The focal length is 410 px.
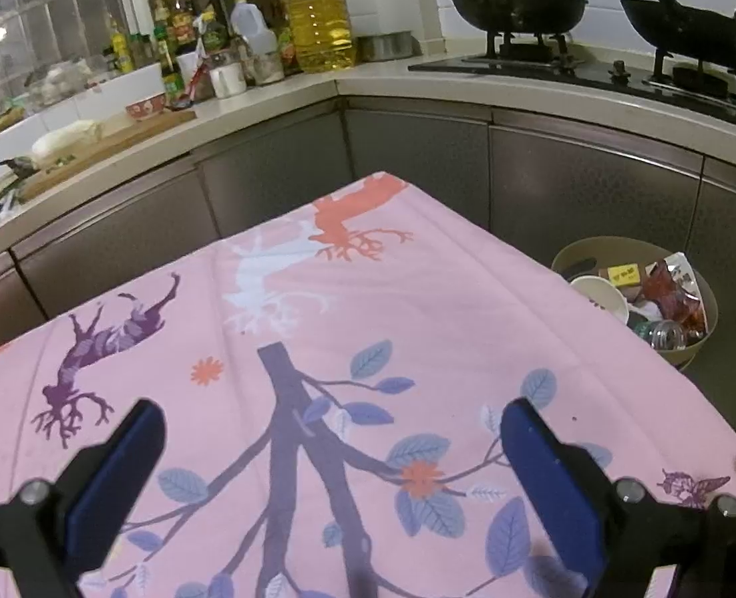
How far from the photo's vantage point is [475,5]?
64.4 centimetres

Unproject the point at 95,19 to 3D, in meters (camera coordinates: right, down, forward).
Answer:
(-0.868, -0.924, 0.890)

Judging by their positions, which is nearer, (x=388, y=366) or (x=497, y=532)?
(x=497, y=532)

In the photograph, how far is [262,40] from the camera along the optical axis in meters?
0.942

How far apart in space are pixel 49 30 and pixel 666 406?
65.06 inches

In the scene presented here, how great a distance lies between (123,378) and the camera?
0.337 meters

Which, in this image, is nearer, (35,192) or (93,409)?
(93,409)

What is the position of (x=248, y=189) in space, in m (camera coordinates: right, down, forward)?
(-0.242, -0.224, 0.794)

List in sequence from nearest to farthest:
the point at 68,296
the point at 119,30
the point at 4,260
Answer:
the point at 4,260 < the point at 68,296 < the point at 119,30

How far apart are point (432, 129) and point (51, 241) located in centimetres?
72.6

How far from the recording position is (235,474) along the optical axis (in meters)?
0.255

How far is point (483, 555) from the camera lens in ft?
0.655

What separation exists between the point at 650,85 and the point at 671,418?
1.998 ft

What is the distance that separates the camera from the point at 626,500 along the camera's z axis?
0.066m

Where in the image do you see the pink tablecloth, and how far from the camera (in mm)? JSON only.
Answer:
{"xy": [391, 339], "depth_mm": 340}

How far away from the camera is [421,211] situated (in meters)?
0.486

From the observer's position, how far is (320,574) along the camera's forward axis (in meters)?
0.200

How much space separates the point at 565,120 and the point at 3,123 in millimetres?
1303
